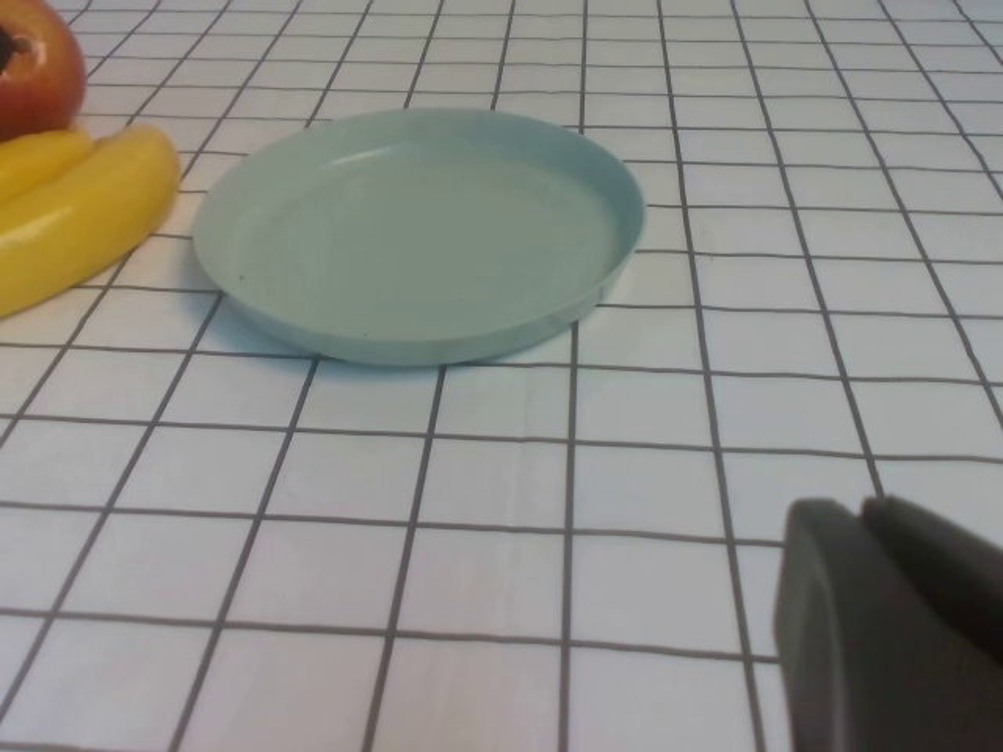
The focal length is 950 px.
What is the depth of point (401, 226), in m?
0.430
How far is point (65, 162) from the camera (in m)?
0.414
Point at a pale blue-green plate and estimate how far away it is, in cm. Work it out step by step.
Pixel: (602, 237)
Endpoints: (193, 237), (638, 237)
Span in the image = 638 - 193 = 445 px
Real span ≈ 18.7 cm
Distance from the camera = focal length * real span / span in the image = 950 * 18.7 / 445 = 39.9 cm
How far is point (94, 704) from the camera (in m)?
0.257
